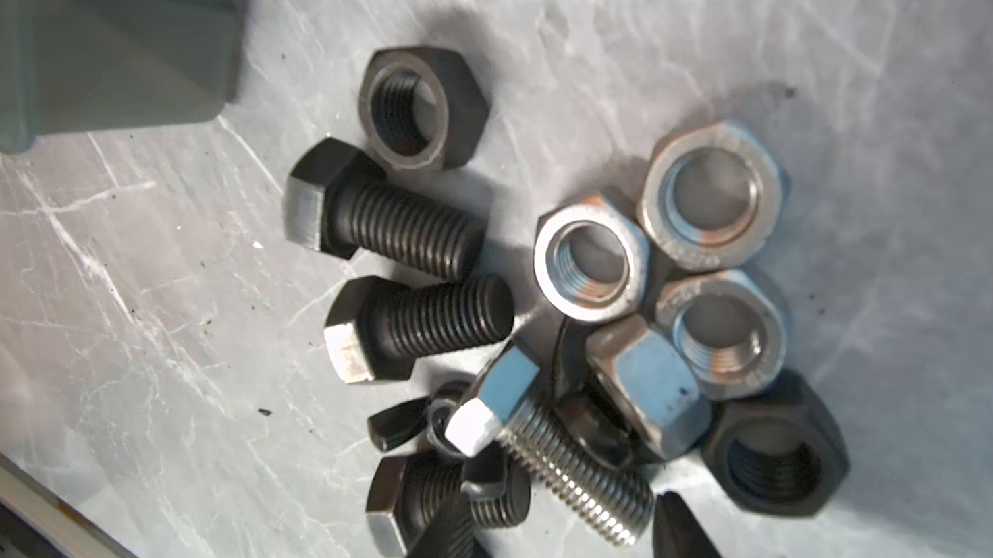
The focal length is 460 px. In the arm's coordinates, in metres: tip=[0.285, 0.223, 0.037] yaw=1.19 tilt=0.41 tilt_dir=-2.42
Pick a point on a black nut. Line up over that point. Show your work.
Black nut: pixel (776, 461)
Where the gripper would land: (569, 490)
Error right in the image: about 0.042 m
Error up in the image: about 0.010 m
Image right, in the arm's axes = (cos(yaw), sin(yaw)) = (cos(1.19), sin(1.19)) = (0.372, 0.928)
Image up, in the arm's axes = (-sin(yaw), cos(yaw)) = (-0.928, 0.372)
Move = error right * image right + error up * image up = 0.042 * (0.372, 0.928) + 0.010 * (-0.928, 0.372) = (0.006, 0.043) m
Target = tip + move = (0.285, 0.223) + (0.006, 0.043) = (0.291, 0.266) m
Distance to move = sqrt(0.006^2 + 0.043^2) = 0.043 m
Lined up to begin with (within 0.02 m)? 0.043 >= 0.02, so no
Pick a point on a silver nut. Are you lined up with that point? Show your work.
Silver nut: pixel (705, 247)
Where the gripper would land: (569, 490)
Error right in the image: about 0.025 m
Error up in the image: about 0.054 m
Image right, in the arm's axes = (cos(yaw), sin(yaw)) = (cos(1.19), sin(1.19)) = (0.372, 0.928)
Image up, in the arm's axes = (-sin(yaw), cos(yaw)) = (-0.928, 0.372)
Move = error right * image right + error up * image up = 0.025 * (0.372, 0.928) + 0.054 * (-0.928, 0.372) = (-0.041, 0.043) m
Target = tip + move = (0.285, 0.223) + (-0.041, 0.043) = (0.244, 0.266) m
Distance to move = sqrt((-0.041)^2 + 0.043^2) = 0.059 m
Lined up (within 0.02 m)? 0.059 >= 0.02, so no
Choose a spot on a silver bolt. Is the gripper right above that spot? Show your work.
Silver bolt: pixel (502, 413)
Where the gripper would land: (569, 490)
Error right in the image: about -0.012 m
Error up in the image: about 0.020 m
Image right, in the arm's axes = (cos(yaw), sin(yaw)) = (cos(1.19), sin(1.19)) = (0.372, 0.928)
Image up, in the arm's axes = (-sin(yaw), cos(yaw)) = (-0.928, 0.372)
Move = error right * image right + error up * image up = -0.012 * (0.372, 0.928) + 0.020 * (-0.928, 0.372) = (-0.023, -0.004) m
Target = tip + move = (0.285, 0.223) + (-0.023, -0.004) = (0.262, 0.219) m
Distance to move = sqrt((-0.023)^2 + (-0.004)^2) = 0.023 m
Lined up (within 0.02 m)? 0.023 >= 0.02, so no
